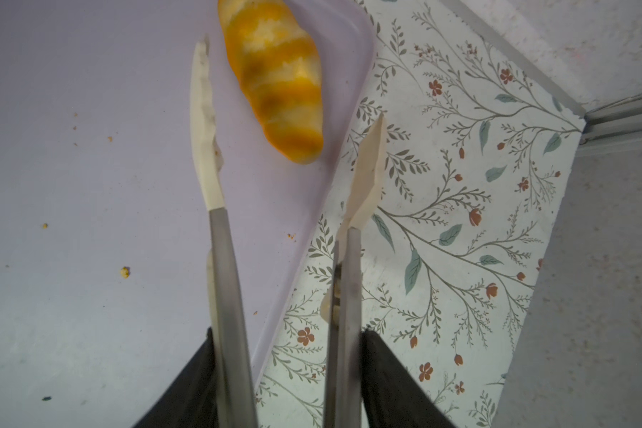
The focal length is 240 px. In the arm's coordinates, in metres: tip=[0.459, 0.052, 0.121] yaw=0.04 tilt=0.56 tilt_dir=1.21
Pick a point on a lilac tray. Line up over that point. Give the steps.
Lilac tray: at (71, 73)
Where the gripper would land: (262, 280)
Gap right in the image ≈ -0.129 m
Gap up in the image ≈ 0.137 m
Image right, in the arm's axes = (cos(yaw), sin(yaw)) = (cos(0.04), sin(0.04)) = (0.999, 0.040)
Image up, in the arm's axes = (-sin(yaw), cos(yaw)) = (-0.040, 0.999)
Move = gap right × image right + gap up × image up = -0.129 × (0.999, 0.040) + 0.137 × (-0.040, 0.999) = (-0.134, 0.132) m
Target = tip + move = (0.459, 0.052) + (-0.134, 0.132) = (0.325, 0.184) m
Length of the move = √((-0.134)² + 0.132²) = 0.188 m
Lined up to begin with (within 0.02 m)? 0.188 ≥ 0.02, so no
